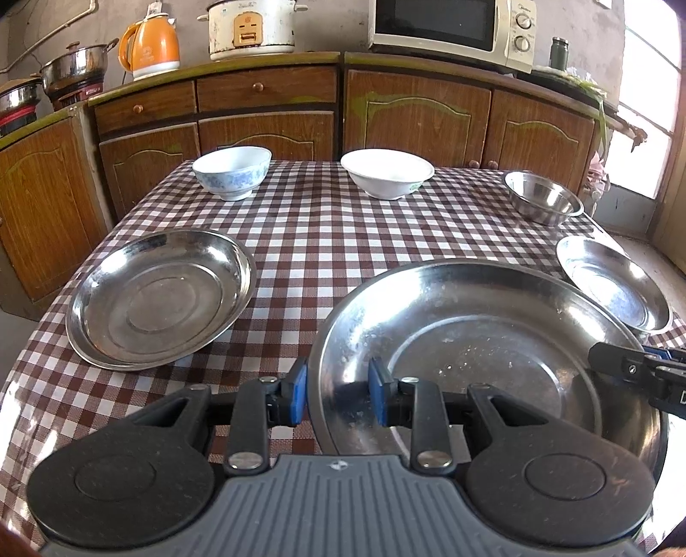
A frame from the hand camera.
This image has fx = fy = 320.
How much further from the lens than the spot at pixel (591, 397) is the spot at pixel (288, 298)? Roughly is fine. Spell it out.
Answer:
seventeen centimetres
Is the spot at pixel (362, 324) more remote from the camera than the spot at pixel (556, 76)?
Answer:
no
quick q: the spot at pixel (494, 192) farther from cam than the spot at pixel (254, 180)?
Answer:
yes
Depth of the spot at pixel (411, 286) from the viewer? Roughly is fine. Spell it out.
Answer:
twenty centimetres
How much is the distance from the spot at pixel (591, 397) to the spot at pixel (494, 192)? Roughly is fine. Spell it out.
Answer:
fifty-one centimetres
